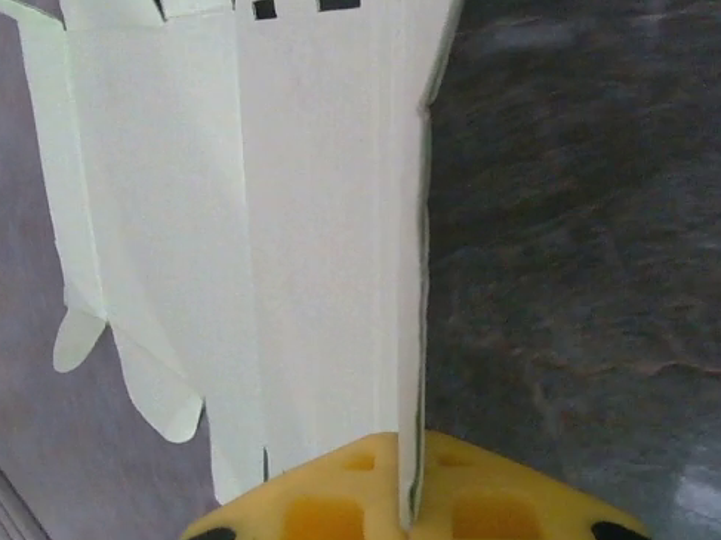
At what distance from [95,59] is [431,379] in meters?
0.209

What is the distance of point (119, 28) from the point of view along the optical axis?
23.5cm

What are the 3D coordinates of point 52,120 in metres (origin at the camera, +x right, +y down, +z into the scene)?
(-0.153, -0.075, 0.296)

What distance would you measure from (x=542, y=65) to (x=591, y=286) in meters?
0.045

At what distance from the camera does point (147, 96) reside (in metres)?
0.229

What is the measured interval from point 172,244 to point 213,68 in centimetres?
7.8

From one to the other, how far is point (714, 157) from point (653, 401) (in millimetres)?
47

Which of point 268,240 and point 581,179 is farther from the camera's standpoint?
point 268,240

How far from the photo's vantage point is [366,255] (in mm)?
155

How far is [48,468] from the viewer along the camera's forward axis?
461mm

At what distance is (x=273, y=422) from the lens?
207 mm

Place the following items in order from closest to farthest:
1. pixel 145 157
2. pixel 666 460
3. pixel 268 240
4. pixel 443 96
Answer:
pixel 666 460 < pixel 443 96 < pixel 268 240 < pixel 145 157

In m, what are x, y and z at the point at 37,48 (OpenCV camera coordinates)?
(-0.156, -0.108, 0.287)

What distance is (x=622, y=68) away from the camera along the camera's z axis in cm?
9.9

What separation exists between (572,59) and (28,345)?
44.5 cm

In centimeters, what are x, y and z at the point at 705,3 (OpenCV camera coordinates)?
(5.6, -4.4, 8.8)

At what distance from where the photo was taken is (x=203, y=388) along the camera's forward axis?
9.58 inches

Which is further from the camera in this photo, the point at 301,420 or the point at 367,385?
the point at 301,420

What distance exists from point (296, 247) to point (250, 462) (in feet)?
0.312

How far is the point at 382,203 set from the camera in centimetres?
14.7

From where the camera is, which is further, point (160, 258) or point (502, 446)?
point (160, 258)

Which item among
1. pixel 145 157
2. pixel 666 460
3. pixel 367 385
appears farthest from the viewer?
pixel 145 157

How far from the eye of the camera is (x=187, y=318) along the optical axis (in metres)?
0.242
